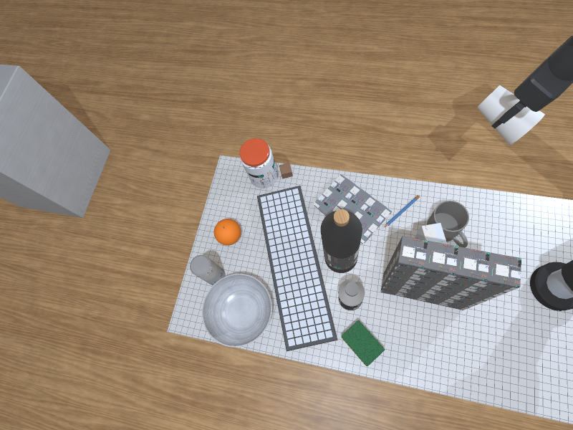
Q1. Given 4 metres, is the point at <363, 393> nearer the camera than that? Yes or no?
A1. Yes.

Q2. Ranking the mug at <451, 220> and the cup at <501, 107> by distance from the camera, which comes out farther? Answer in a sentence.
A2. The mug, it's more distant.

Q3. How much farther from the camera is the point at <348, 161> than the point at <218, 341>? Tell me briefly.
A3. Approximately 1.080 metres.

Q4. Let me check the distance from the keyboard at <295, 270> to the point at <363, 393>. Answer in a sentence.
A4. That's roughly 0.911 metres.

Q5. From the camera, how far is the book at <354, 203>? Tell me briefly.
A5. Roughly 1.055 metres from the viewpoint.

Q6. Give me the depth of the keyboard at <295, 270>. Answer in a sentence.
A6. It's 1.012 metres away.

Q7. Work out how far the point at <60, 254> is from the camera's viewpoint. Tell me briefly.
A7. 2.041 metres, roughly.

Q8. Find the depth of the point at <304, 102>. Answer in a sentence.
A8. The camera is 2.182 metres from the point at <304, 102>.

